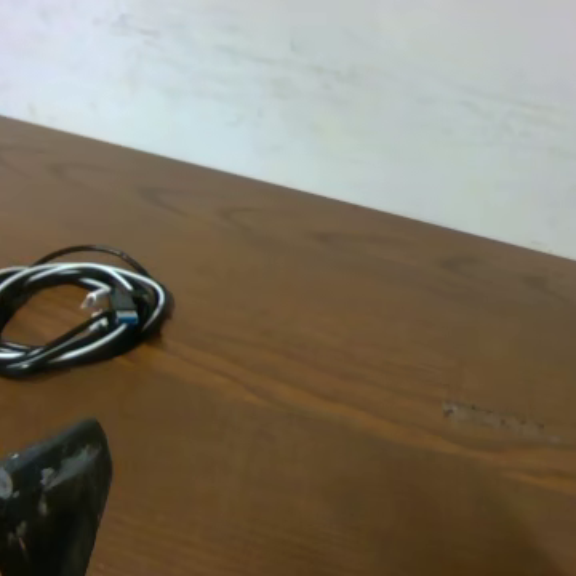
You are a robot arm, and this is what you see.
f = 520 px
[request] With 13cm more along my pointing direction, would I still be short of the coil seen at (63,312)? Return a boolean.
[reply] true
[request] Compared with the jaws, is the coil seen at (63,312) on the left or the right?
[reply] It's left for the coil seen at (63,312).
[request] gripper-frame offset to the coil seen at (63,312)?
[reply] You'd move 21.4cm left, 10.0cm down and 25.5cm forward.
